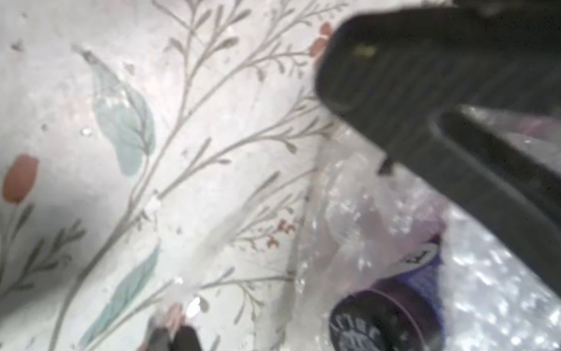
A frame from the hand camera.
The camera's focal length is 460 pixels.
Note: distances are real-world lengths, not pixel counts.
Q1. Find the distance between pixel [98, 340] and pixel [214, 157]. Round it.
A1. Approximately 5 centimetres.

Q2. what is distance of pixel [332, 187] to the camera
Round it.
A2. Its depth is about 16 centimetres.

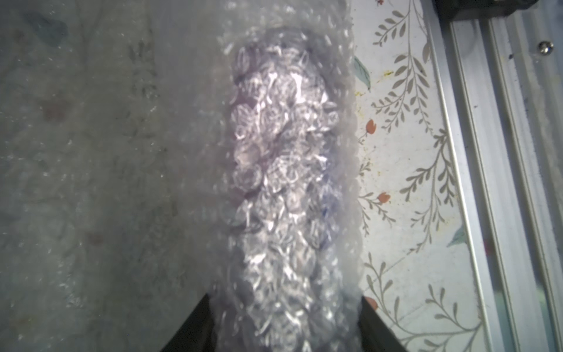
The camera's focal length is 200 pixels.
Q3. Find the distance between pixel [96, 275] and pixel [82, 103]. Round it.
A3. Approximately 10 centimetres.

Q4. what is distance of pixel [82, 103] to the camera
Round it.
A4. Its depth is about 12 centimetres.

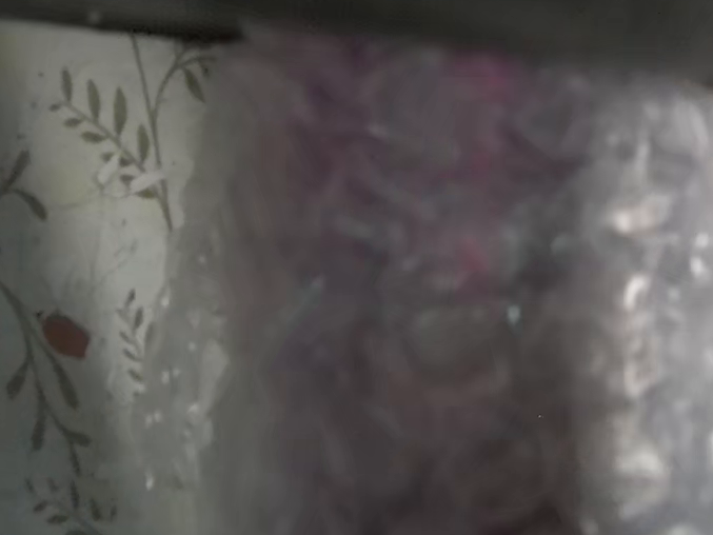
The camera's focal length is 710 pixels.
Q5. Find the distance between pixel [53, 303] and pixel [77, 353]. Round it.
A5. Approximately 1 centimetre.

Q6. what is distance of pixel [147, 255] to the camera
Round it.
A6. Its depth is about 15 centimetres.

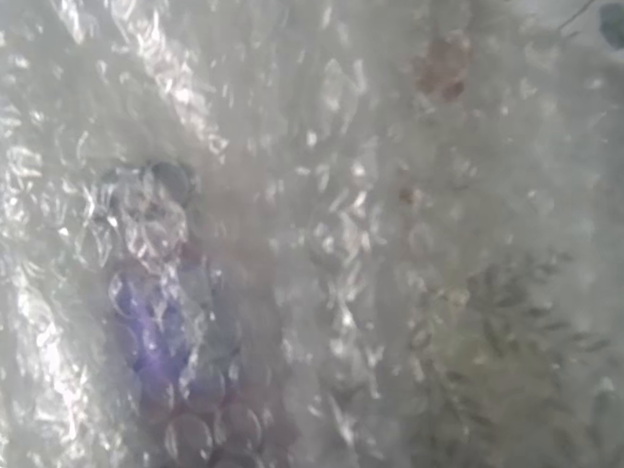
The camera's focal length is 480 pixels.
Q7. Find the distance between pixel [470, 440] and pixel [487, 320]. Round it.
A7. Approximately 3 centimetres.

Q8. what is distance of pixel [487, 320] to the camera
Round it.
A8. Its depth is about 14 centimetres.

